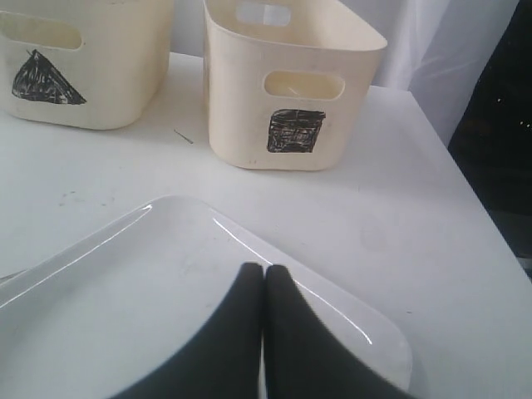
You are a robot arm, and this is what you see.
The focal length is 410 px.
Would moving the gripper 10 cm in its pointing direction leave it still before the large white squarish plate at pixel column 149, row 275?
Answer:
Yes
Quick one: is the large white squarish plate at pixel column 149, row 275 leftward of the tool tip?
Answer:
Yes
